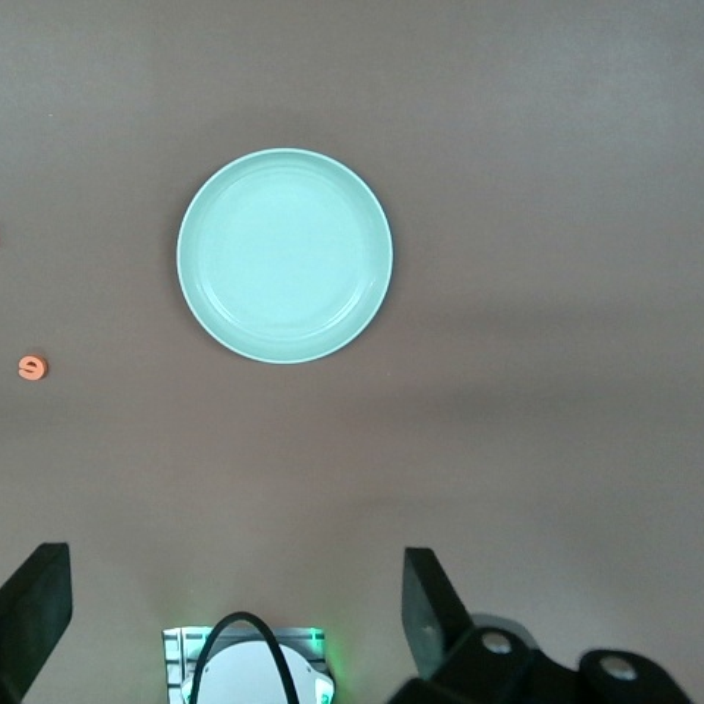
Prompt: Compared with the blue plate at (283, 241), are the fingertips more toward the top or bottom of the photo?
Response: bottom

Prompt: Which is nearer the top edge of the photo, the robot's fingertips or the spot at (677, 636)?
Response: the robot's fingertips

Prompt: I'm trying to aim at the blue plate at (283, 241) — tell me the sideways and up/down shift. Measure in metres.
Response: right 0.019 m and up 0.122 m

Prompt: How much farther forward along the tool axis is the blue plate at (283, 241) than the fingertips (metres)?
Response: 0.390 m

